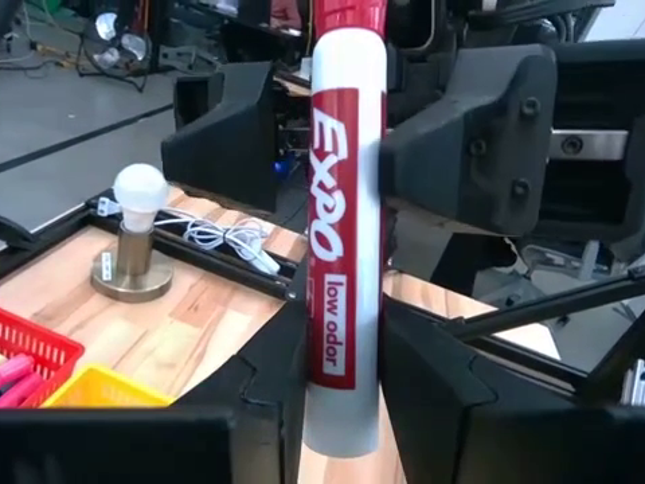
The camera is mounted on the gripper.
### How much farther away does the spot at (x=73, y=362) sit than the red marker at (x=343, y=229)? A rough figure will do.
0.3 metres.

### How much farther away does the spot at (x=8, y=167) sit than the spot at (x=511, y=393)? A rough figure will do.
2.2 metres.

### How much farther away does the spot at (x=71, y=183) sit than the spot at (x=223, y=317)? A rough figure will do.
1.8 metres.

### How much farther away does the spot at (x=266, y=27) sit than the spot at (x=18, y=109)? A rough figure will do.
0.6 metres.

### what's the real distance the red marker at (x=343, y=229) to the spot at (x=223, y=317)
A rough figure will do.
0.5 metres.

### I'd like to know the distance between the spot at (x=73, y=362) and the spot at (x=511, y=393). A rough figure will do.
0.4 metres.

